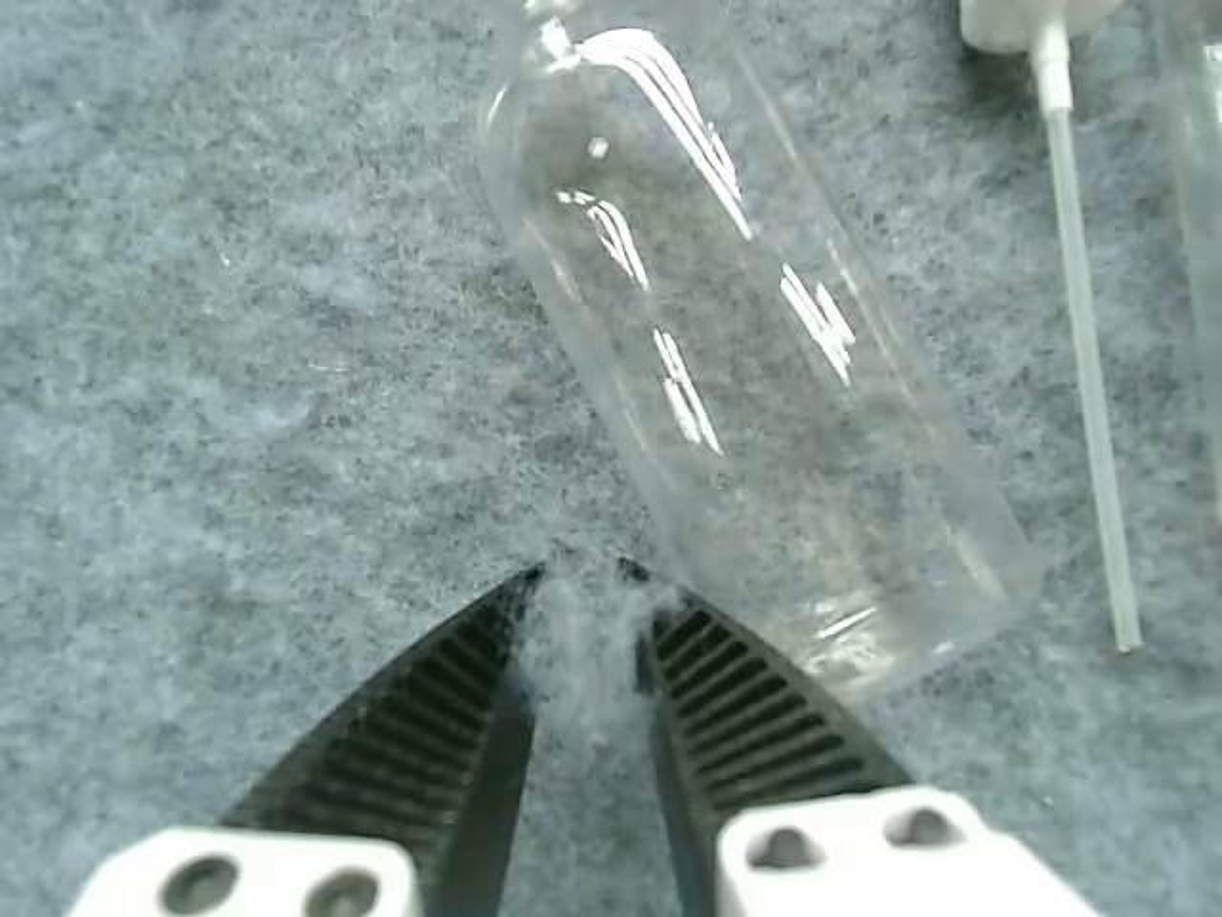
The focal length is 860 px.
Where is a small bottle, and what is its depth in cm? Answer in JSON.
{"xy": [816, 491], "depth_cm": 13.8}
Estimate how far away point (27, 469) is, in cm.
14.5
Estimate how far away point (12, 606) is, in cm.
14.3
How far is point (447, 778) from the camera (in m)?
0.092
